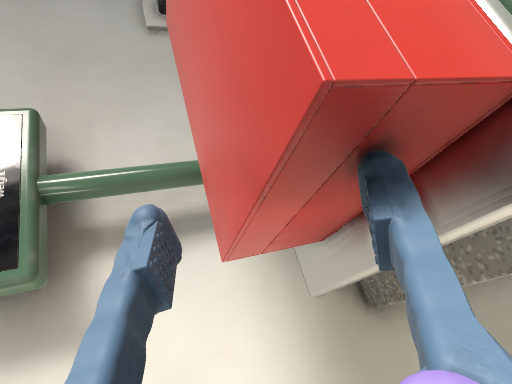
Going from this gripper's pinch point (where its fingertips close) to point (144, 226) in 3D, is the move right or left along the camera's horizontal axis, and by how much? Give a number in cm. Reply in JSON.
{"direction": "left", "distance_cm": 4.7}

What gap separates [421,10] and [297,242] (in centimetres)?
15.8

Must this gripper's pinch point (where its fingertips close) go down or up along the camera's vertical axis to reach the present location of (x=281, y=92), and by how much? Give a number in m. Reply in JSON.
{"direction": "up", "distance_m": 0.038}

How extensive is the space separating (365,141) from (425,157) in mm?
49

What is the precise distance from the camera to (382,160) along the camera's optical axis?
11.4 cm

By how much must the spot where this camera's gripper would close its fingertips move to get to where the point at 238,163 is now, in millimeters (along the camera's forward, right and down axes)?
(16, -11, -21)

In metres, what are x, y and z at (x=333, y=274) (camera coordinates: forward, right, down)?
(0.241, 0.059, 0.063)

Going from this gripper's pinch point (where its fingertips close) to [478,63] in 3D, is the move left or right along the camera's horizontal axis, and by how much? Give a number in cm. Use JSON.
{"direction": "right", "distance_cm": 6.6}

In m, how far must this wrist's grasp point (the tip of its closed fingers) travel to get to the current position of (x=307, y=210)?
0.04

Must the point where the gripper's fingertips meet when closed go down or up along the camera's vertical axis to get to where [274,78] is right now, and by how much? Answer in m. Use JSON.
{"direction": "up", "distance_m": 0.044}

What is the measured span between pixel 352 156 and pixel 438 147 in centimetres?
4.5

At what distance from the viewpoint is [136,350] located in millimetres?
89

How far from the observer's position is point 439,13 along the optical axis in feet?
0.35

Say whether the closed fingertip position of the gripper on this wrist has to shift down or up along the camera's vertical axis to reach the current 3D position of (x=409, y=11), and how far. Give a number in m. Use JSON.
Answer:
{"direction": "up", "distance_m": 0.066}

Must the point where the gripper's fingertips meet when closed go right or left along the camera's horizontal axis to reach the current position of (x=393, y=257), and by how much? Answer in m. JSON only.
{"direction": "right", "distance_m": 0.038}

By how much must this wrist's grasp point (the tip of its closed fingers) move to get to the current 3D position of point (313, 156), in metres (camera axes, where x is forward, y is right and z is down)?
(-0.025, 0.017, -0.020)

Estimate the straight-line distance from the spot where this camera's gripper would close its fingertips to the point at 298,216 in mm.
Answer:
41

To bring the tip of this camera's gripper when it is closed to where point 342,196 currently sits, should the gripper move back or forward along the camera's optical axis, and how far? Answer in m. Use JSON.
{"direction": "forward", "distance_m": 0.024}

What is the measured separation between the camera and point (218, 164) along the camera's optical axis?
19.0cm

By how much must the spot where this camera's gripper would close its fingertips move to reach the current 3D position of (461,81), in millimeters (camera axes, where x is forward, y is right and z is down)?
(-43, 58, -40)
